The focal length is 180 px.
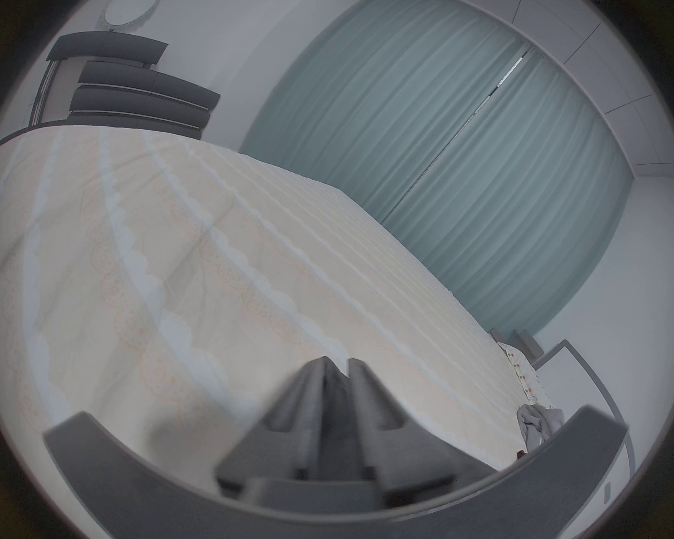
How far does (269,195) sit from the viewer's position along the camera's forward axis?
0.973 feet

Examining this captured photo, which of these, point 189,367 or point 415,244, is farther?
point 415,244

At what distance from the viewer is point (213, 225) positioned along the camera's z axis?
0.507ft

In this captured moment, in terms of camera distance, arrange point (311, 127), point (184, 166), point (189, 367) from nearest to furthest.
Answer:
1. point (189, 367)
2. point (184, 166)
3. point (311, 127)

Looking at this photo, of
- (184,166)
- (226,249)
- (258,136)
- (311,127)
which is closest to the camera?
(226,249)

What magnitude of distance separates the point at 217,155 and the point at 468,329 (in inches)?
35.19

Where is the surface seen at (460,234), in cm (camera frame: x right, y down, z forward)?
(88.7, -24.8, 113.1)

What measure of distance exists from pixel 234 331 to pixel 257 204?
0.20 metres

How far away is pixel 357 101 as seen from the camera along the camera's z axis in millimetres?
1117

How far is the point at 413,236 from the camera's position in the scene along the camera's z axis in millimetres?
1263

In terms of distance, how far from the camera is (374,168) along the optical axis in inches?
48.53

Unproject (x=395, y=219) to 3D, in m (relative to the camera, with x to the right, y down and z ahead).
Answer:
(0.440, -0.366, 1.276)

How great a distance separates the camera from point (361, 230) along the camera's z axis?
54.8 cm

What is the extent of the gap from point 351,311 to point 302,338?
80 millimetres

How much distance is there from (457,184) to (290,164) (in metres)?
1.37

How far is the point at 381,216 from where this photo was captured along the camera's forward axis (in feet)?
4.30

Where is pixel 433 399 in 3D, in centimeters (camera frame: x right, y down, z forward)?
(11.1, 14.7, 16.3)

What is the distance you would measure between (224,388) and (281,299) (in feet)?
0.27

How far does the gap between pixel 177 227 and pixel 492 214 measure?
5.115 ft

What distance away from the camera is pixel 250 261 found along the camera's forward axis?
154 mm

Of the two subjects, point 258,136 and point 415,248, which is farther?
point 258,136

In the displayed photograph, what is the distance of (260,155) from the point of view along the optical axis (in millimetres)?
1566

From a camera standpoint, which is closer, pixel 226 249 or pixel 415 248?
pixel 226 249
